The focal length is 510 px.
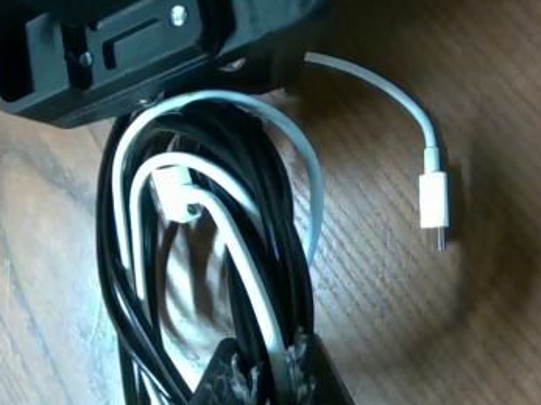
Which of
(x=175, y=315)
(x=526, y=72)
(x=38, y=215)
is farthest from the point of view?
(x=38, y=215)

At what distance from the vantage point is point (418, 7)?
0.162 metres

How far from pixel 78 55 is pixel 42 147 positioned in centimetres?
13.1

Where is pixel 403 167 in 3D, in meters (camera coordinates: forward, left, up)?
(0.165, -0.043, 0.011)

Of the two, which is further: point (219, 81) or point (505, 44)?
point (505, 44)

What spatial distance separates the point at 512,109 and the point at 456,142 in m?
0.018

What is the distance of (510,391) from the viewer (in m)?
0.156

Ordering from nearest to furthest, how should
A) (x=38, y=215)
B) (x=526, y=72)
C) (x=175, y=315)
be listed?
(x=526, y=72), (x=175, y=315), (x=38, y=215)

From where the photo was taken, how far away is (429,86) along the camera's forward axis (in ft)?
0.529

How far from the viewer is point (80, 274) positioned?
0.211m

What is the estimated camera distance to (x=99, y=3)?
0.093 meters

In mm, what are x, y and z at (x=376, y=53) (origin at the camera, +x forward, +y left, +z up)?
(167, -35, 49)

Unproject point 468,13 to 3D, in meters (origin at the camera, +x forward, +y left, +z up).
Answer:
(0.157, -0.061, 0.058)

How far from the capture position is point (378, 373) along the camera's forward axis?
170 millimetres

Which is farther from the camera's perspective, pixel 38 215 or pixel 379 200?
pixel 38 215

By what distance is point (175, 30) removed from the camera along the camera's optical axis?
0.303ft

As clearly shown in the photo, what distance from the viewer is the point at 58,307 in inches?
8.50

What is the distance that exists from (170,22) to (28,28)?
0.031m

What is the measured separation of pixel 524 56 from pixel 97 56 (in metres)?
0.123

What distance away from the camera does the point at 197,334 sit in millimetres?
192

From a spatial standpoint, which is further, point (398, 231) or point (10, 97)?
point (398, 231)

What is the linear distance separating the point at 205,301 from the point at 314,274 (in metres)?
0.044
